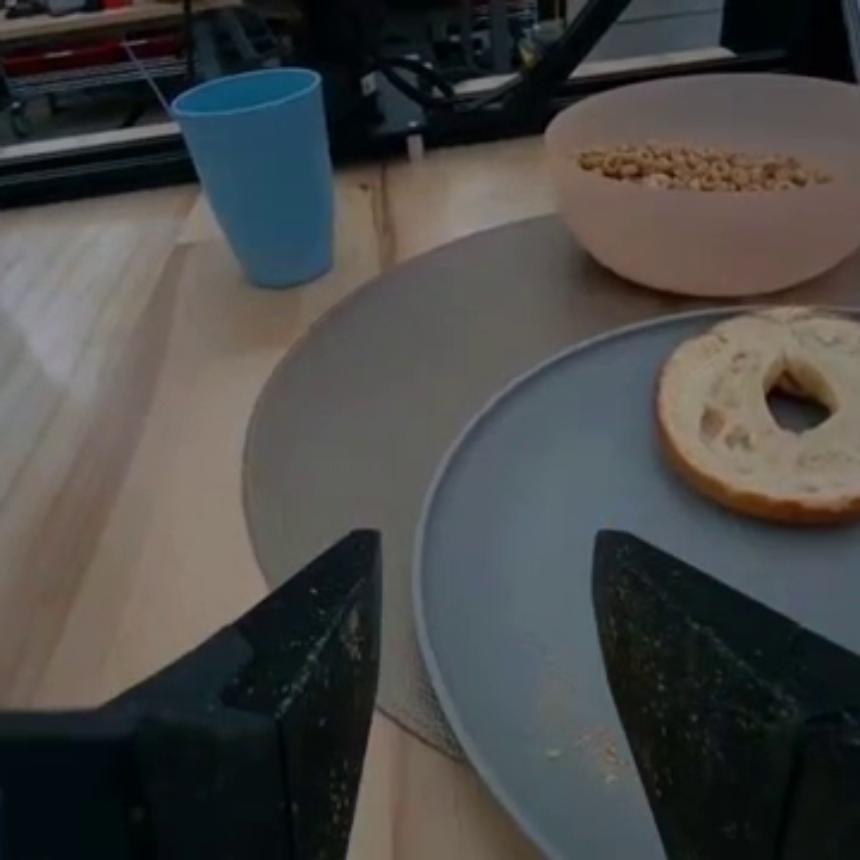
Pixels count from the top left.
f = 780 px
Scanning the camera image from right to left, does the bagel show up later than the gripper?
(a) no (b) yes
a
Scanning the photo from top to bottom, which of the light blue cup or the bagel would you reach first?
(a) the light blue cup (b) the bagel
a
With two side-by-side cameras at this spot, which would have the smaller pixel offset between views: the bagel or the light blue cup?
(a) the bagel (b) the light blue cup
b
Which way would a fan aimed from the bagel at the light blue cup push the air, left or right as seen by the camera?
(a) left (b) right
a
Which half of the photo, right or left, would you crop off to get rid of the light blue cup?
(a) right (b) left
b
